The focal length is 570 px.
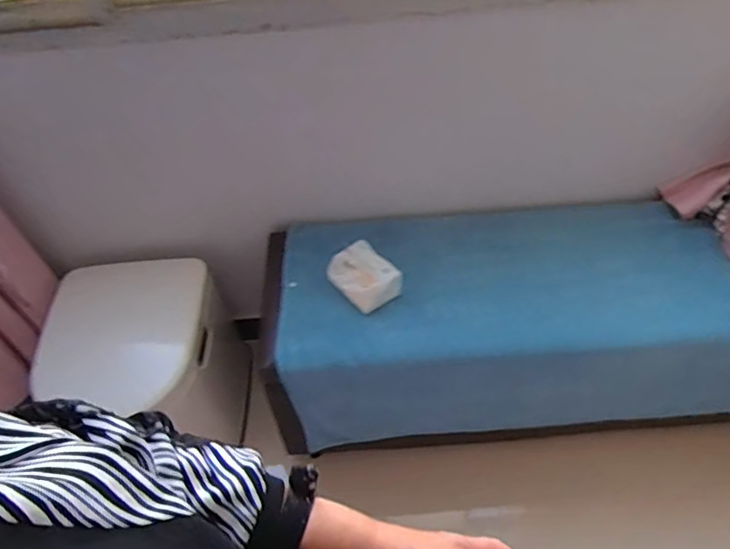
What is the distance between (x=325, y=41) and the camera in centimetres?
105.6

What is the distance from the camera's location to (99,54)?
3.480ft

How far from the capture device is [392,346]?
1163 millimetres

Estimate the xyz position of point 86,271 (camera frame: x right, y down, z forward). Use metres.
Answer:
(-0.713, -0.008, 1.451)

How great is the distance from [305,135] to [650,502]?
4.340 ft

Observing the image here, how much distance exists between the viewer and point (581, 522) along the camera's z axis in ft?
5.10

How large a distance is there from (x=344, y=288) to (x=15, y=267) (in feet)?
2.48

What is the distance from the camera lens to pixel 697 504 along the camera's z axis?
1.51 meters

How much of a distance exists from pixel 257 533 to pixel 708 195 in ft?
4.21

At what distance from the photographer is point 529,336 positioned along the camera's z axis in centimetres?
118.0

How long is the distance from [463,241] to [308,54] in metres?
0.53

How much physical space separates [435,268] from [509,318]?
19.3 centimetres

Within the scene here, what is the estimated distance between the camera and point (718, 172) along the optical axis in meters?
1.29

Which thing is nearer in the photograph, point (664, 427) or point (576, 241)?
point (576, 241)

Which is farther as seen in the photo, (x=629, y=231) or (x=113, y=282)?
(x=113, y=282)

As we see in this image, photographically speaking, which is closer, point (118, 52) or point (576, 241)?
point (118, 52)

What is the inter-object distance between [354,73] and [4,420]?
1011 mm

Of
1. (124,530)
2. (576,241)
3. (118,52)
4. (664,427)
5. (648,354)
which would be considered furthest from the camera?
(664,427)

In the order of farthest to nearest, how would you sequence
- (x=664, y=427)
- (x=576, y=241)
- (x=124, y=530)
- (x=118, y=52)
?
1. (x=664, y=427)
2. (x=576, y=241)
3. (x=118, y=52)
4. (x=124, y=530)

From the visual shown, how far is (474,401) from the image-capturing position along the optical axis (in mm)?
1274

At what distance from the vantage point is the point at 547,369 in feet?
3.93

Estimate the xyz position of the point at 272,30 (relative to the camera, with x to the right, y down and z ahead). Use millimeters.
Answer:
(-167, -438, 1017)

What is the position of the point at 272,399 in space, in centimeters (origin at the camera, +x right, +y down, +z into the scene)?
(-26.5, 35.5, 161.3)
